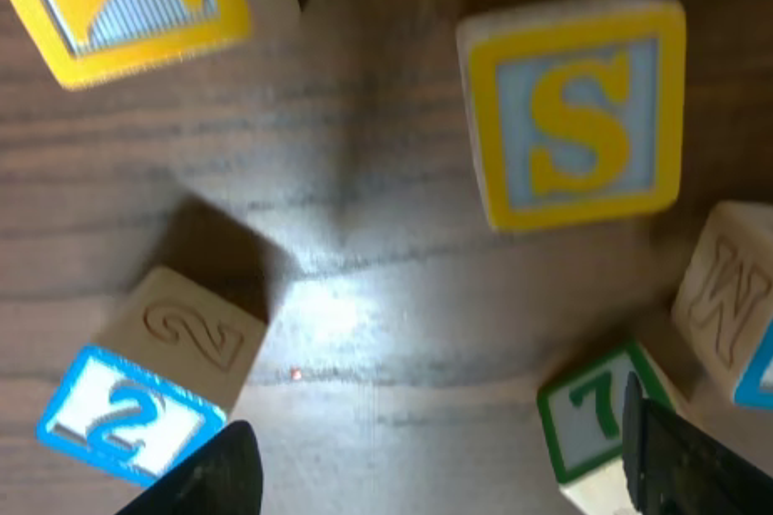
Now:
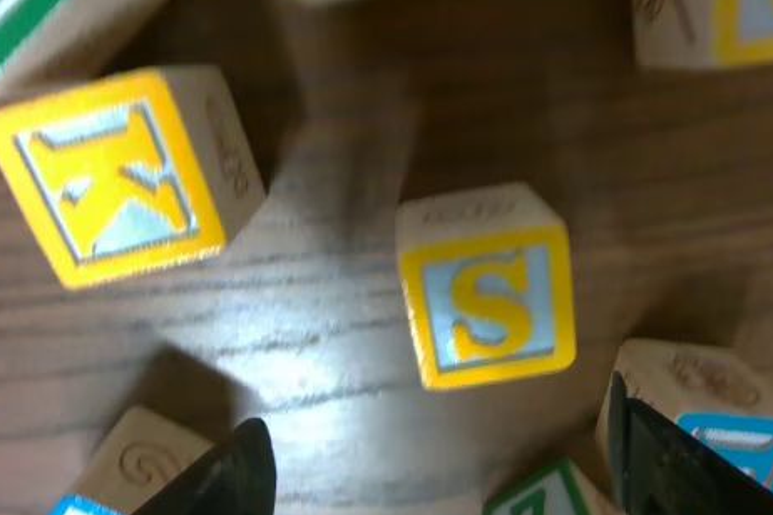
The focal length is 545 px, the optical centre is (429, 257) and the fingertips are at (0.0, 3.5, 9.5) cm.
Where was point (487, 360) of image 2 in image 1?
[570, 194]
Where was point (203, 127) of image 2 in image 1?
out of view
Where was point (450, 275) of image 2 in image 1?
[531, 78]
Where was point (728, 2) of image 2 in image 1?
out of view
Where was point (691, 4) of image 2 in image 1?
out of view
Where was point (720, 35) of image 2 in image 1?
out of view
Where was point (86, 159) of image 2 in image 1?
out of view
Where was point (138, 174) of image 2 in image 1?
out of view
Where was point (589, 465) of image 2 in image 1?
[662, 351]
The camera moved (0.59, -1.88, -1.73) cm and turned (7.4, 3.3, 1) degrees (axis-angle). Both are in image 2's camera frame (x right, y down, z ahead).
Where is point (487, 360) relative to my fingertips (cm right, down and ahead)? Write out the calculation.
Match in image 1: (570, 194)
Lens distortion: small
With the camera's turn undone = (570, 194) rotated by (-7.4, -3.3, -1) degrees = (536, 263)
Parallax in y = 263 - 360 = -97 px
Pixels from centre = 263 - 257 = 6 px
Depth = (focal length * move down - pixels from centre * move ahead) / parallax = (545 * (-1.88) - 6 * (-1.73)) / (-97) = (-1024.6 - (-10.38)) / (-97) = -1014.22 / (-97) = 10.5 cm
Right of the camera = (x - centre x) * depth / focal length = (487 - 429) * 10.5 / 545 = 1.1 cm
Down from the camera = (y - centre y) * depth / focal length = (360 - 257) * 10.5 / 545 = 2.0 cm
Offset = (right, down, depth) - fingertips = (1.1, 2.0, 10.5) - (0.0, 3.5, 9.5) = (1.1, -1.5, 1.0) cm
Between the fingers? maybe
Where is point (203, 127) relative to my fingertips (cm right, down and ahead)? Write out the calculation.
Match in image 1: out of view, so can't triangulate
Estimated depth ~ 9.3 cm
Right of the camera = (x - centre x) * depth / focal length = (203 - 429) * 9.3 / 545 = -3.9 cm
Down from the camera = (y - centre y) * depth / focal length = (127 - 257) * 9.3 / 545 = -2.2 cm
Offset = (right, down, depth) - fingertips = (-3.9, -2.2, 9.3) - (0.0, 3.5, 9.5) = (-3.9, -5.7, -0.2) cm
Between the fingers? no
